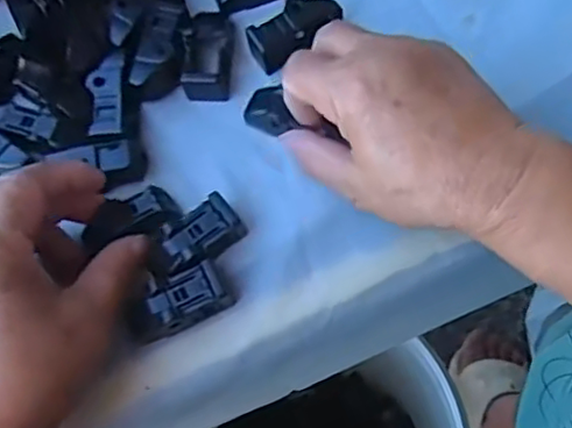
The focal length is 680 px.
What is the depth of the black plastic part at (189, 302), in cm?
31.8
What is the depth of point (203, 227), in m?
0.32
